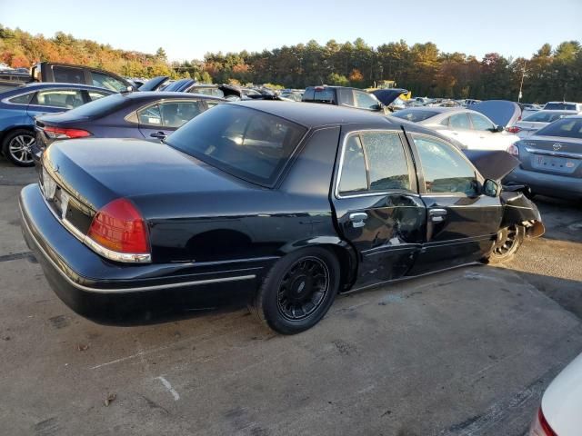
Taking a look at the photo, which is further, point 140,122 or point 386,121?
point 140,122

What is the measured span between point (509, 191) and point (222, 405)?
3.97 meters

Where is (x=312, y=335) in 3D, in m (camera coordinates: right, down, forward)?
(0.15, 0.85, 3.30)

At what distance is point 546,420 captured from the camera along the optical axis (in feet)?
4.71

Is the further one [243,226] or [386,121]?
[386,121]

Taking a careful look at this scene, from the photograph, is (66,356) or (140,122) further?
(140,122)

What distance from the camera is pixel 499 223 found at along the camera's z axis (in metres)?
4.59

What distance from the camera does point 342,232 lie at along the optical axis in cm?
316

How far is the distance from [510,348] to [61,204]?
3.28 m

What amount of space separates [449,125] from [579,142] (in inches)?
125

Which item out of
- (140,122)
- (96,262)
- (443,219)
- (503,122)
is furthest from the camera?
(503,122)

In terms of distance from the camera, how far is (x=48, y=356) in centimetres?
277

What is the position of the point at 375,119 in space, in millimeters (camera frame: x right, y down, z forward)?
(672, -788, 3666)

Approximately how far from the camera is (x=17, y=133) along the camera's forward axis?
7.76m

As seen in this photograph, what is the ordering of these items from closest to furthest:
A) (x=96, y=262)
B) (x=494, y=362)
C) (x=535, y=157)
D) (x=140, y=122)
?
1. (x=96, y=262)
2. (x=494, y=362)
3. (x=140, y=122)
4. (x=535, y=157)

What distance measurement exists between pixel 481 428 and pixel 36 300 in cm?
309

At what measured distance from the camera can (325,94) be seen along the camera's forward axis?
13469mm

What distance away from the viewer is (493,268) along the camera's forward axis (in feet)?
16.3

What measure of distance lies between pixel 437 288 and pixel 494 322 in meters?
0.65

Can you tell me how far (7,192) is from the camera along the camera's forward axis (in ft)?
20.2

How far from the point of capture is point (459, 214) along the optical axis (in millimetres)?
4078

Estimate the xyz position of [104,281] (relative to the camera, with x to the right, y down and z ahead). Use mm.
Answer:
(-972, 329, 2387)

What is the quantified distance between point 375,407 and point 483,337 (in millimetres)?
1354
